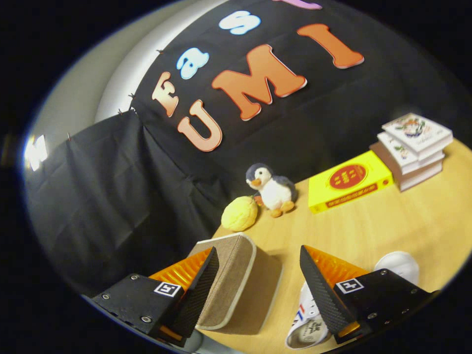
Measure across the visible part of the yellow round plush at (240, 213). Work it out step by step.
Physical size ≈ 13.9 cm
Endpoints: (224, 210), (257, 217)
Size in pixels = √((257 − 224)² + (217 − 210)²) = 34 px
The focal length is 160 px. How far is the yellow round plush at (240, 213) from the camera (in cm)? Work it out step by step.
Distance from the camera = focal length × physical size ÷ size in pixels = 160 × 13.9 ÷ 34 = 65.4 cm
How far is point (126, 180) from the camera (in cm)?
81.8
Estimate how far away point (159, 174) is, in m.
1.02
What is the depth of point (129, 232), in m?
0.73
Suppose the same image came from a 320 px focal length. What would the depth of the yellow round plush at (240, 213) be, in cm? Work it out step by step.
Distance from the camera = focal length × physical size ÷ size in pixels = 320 × 13.9 ÷ 34 = 130.8 cm
